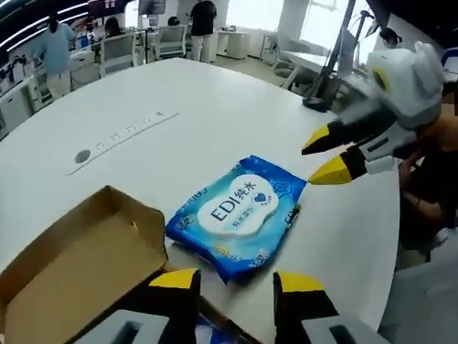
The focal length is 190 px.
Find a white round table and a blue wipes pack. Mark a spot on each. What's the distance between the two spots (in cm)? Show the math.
White round table: pixel (210, 108), depth ≈ 48.0 cm
Blue wipes pack: pixel (238, 213), depth ≈ 22.4 cm
Difference in the image plane ≈ 24.3 cm
Depth difference = 48.0 - 22.4 = 25.6 cm
Straight-line distance = sqrt(difference in the image plane^2 + depth difference^2) = sqrt(24.3^2 + 25.6^2) = 35.3 cm
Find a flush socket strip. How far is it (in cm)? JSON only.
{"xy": [133, 133], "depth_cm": 37.1}
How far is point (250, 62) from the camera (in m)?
3.763
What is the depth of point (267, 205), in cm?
23.4
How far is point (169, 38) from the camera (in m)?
2.147
